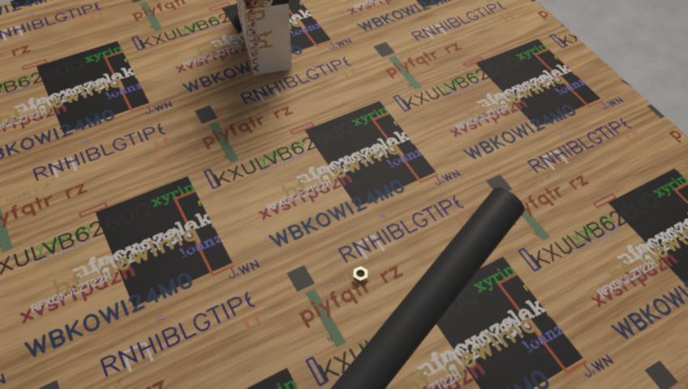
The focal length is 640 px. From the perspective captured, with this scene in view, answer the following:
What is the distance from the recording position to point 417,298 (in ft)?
1.104

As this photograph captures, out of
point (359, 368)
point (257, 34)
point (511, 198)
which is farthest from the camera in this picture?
point (257, 34)

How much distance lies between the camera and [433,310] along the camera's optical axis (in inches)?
13.18

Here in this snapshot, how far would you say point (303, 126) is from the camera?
1.799 feet

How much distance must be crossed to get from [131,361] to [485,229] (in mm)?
248

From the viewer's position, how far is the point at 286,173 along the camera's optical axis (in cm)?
51.9

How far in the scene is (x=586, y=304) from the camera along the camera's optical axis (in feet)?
1.509

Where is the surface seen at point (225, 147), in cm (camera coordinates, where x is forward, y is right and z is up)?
(53.3, -9.8, 3.9)

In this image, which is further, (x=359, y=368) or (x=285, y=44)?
(x=285, y=44)

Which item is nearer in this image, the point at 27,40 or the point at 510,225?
the point at 510,225

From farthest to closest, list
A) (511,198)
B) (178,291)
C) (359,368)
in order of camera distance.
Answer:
(178,291) → (511,198) → (359,368)

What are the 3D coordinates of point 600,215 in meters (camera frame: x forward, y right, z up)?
(0.505, 0.202, -0.016)

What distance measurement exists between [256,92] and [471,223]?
0.282 m

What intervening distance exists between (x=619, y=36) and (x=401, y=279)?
1665 millimetres

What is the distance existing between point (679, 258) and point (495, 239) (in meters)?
0.217

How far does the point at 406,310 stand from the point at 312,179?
0.204 meters

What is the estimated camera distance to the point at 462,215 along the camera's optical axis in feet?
1.642

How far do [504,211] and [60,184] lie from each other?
0.347m

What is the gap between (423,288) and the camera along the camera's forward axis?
13.37 inches

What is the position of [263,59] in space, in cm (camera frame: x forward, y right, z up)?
(56.9, -7.2, 12.0)

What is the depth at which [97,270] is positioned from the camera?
46.3 cm

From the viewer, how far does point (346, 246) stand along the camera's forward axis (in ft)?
1.578

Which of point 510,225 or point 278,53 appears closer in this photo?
point 510,225
